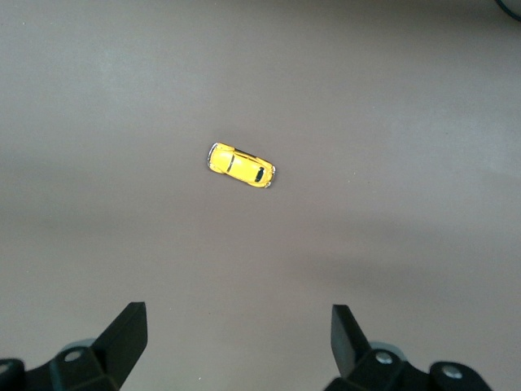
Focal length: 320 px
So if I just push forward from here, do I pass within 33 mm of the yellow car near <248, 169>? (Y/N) N
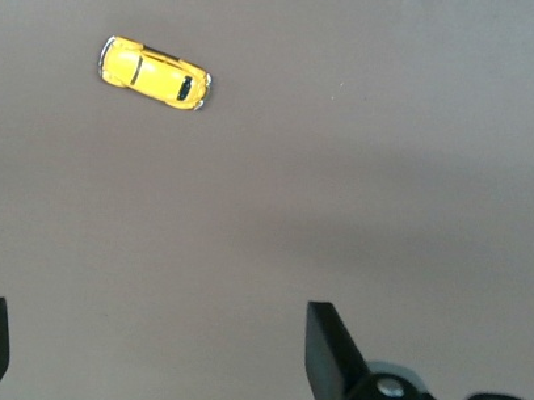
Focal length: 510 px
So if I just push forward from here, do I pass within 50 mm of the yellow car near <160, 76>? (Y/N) N
